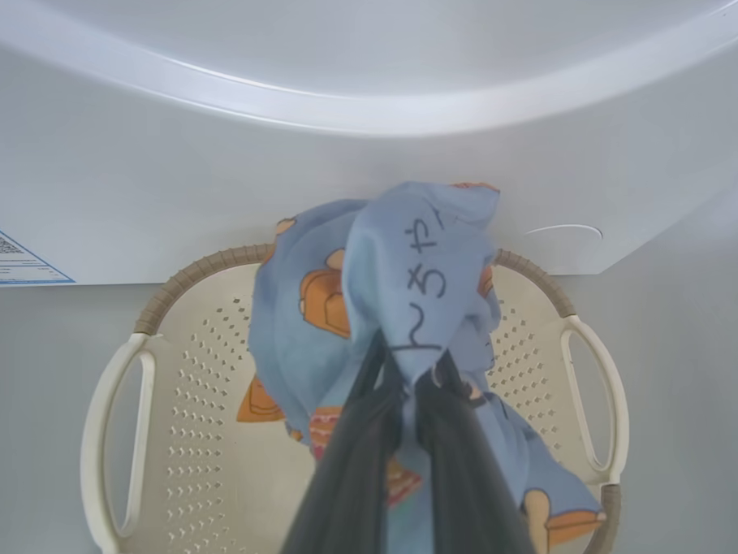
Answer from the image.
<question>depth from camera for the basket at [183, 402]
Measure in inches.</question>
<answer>11.9 in from the camera.</answer>
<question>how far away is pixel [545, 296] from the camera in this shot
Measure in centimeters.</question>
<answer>Pixel [545, 296] sits about 28.8 cm away.</answer>
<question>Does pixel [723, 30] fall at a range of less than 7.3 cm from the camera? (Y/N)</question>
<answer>N</answer>
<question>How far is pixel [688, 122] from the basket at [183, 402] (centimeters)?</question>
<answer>My estimate is 39.8 cm.</answer>
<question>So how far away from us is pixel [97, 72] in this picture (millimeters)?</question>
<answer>About 190 mm.</answer>
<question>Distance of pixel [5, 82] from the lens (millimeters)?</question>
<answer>It's roughly 184 mm from the lens.</answer>
